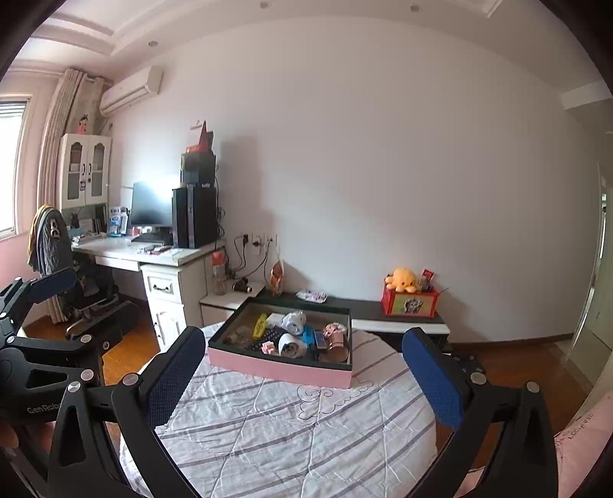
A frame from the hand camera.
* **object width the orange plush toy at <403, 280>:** 14 centimetres.
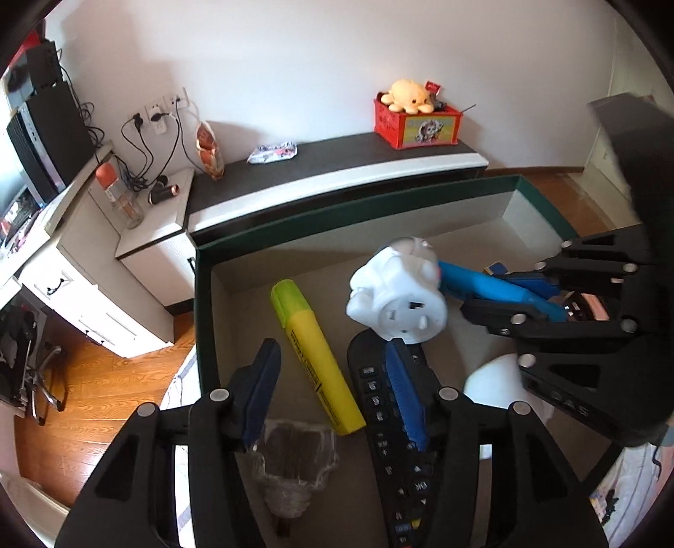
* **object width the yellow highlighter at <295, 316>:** 2 centimetres.
